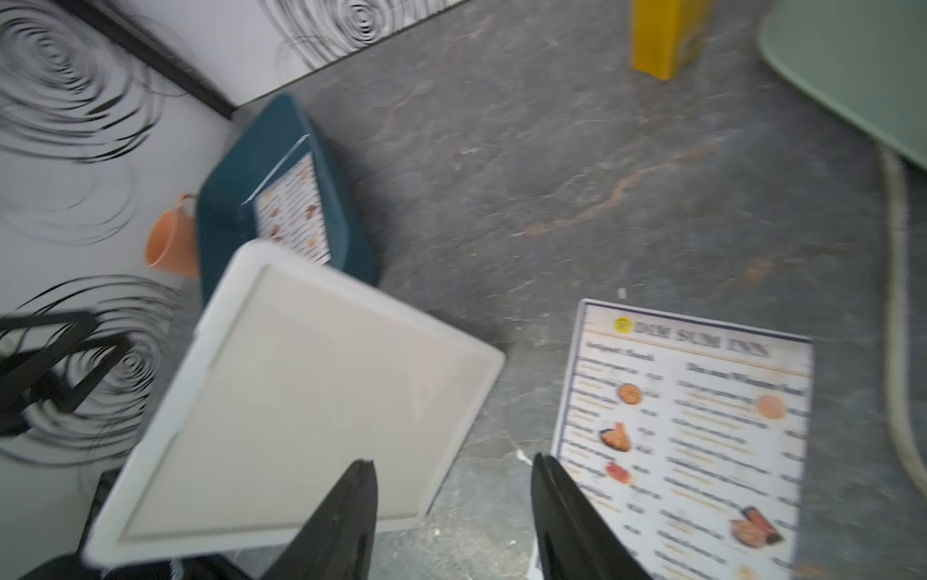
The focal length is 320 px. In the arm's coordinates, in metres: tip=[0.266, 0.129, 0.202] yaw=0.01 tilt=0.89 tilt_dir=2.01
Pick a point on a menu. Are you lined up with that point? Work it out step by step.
Menu: at (681, 433)
Where the gripper would land if it went straight down: (568, 431)
Gap right in the image: about 0.076 m
Gap up in the image: about 0.001 m
Image right, in the arm's axes = (cos(yaw), sin(yaw)) = (cos(0.01), sin(0.01)) = (1.000, 0.010)
Image up, in the arm's axes = (-sin(yaw), cos(yaw)) = (-0.010, 1.000)
Move = gap right * image right + gap up * image up = 0.076 * (1.000, 0.010) + 0.001 * (-0.010, 1.000) = (0.076, 0.002) m
Target = tip + move = (0.266, 0.129) + (0.076, 0.002) = (0.342, 0.131) m
Distance to move = sqrt(0.076^2 + 0.002^2) = 0.076 m
Lined up (within 0.02 m)? 0.076 >= 0.02, so no
